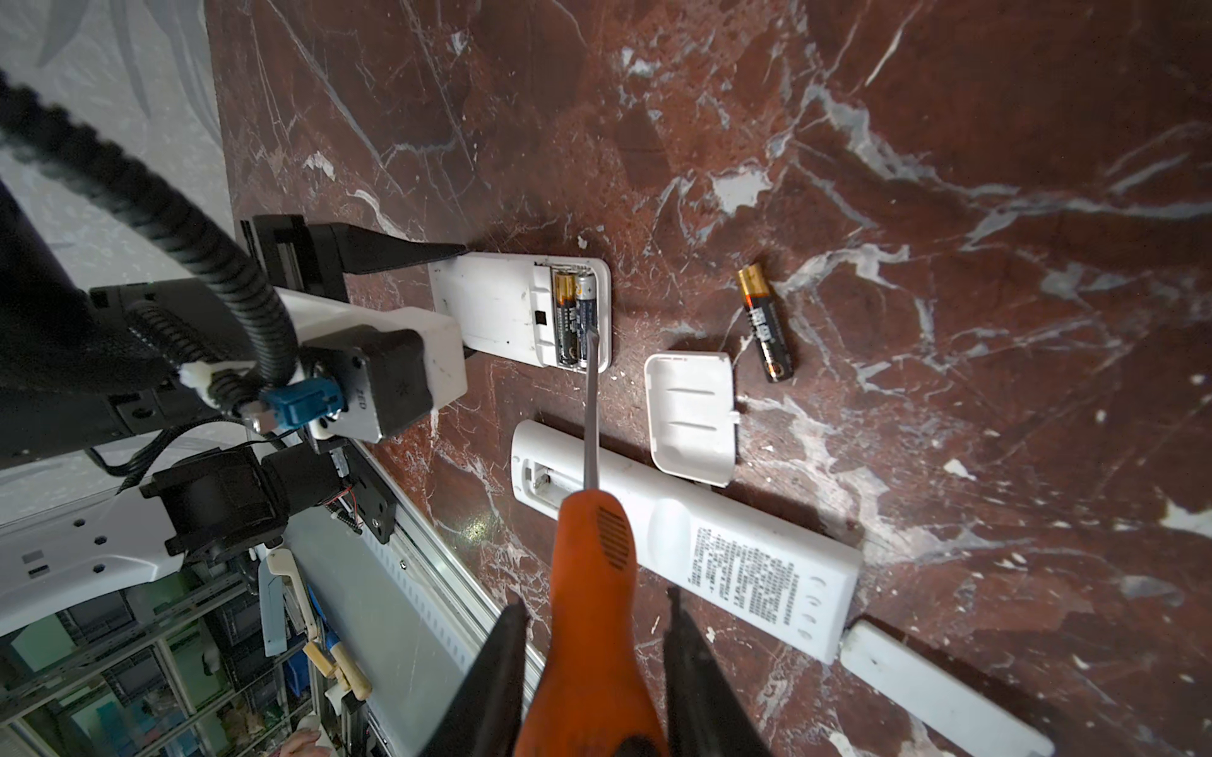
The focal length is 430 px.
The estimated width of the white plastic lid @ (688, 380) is 42 mm.
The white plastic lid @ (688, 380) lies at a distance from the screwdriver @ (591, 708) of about 143 mm.
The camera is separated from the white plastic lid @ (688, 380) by 194 mm.
